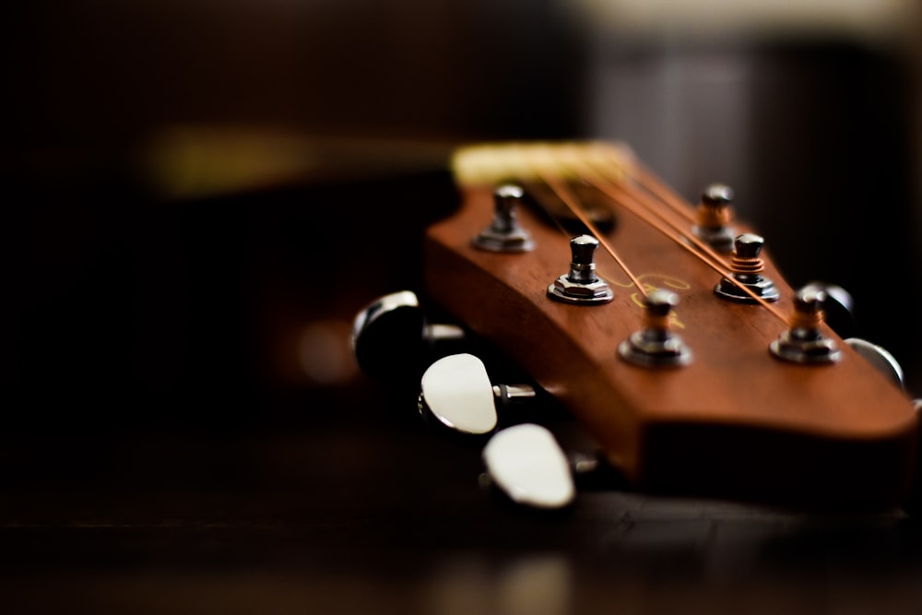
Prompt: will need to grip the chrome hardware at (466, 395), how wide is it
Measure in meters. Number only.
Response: 0.018

